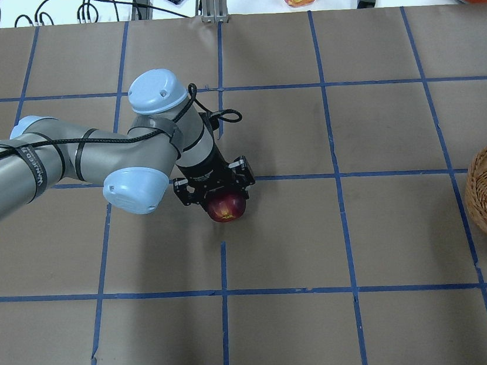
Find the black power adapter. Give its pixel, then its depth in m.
(146, 13), 1.165 m
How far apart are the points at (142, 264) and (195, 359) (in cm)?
20.6
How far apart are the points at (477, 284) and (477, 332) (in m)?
0.088
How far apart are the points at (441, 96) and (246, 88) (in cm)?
44.8
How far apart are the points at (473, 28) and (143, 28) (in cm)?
83.1
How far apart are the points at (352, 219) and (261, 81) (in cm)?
39.2
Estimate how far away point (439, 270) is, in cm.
78.0
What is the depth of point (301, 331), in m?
0.748
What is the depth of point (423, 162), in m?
0.872
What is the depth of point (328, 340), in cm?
74.1
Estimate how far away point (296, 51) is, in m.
1.021
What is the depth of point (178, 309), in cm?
77.4
